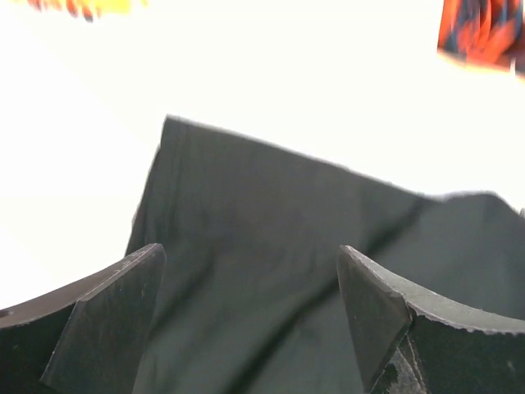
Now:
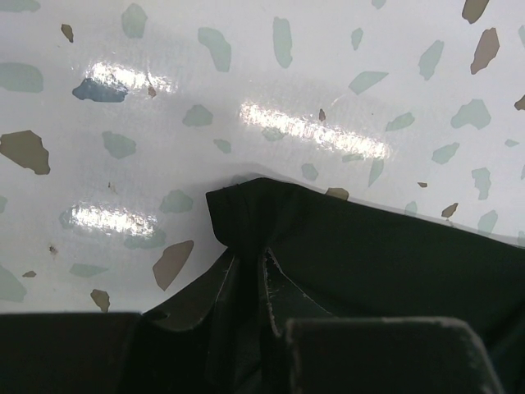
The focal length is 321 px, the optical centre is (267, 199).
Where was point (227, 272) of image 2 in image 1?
on the gripper
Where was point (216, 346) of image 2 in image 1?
on the gripper
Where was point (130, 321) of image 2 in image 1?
on the gripper
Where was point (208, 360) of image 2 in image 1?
on the gripper
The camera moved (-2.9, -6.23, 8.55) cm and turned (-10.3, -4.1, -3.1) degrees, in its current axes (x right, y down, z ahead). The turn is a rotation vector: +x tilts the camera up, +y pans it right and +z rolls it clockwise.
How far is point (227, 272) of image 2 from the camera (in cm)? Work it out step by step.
Same point in image 1: it moves with the camera, so can't triangulate
Estimated depth ~ 10.7 cm
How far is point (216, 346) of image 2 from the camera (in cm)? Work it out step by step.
Same point in image 1: it moves with the camera, so can't triangulate
Estimated depth ~ 7.8 cm
